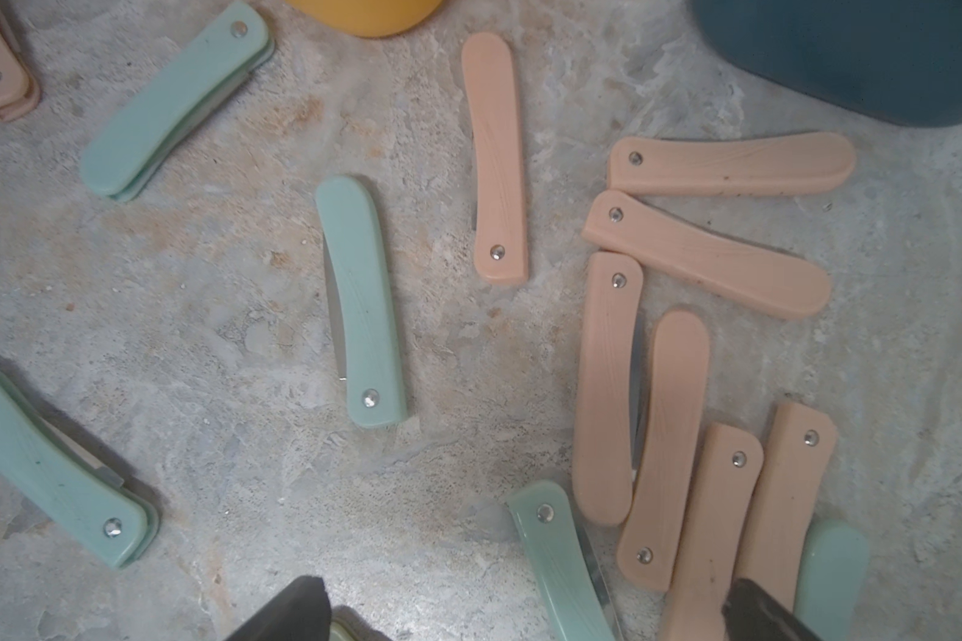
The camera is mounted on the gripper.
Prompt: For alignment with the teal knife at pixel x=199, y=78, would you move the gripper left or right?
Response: Left.

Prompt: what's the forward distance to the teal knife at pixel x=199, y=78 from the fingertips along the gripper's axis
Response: 14.6 cm.

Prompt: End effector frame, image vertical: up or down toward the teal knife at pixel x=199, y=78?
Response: Up.

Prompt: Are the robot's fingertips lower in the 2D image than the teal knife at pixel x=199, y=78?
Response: Yes.

